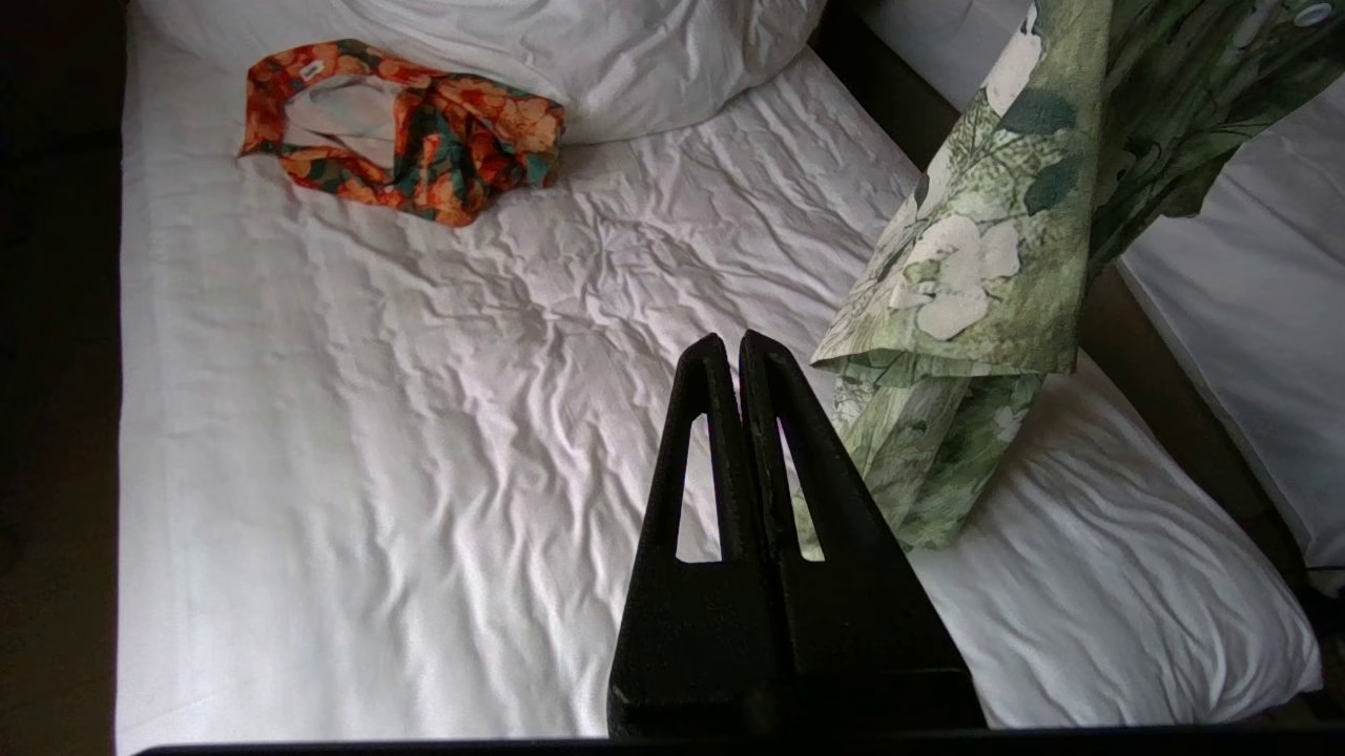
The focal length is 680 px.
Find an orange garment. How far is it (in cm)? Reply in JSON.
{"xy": [419, 135], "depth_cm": 90.7}
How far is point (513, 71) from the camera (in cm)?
97.8
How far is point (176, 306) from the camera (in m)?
0.808
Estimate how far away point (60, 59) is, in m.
1.549
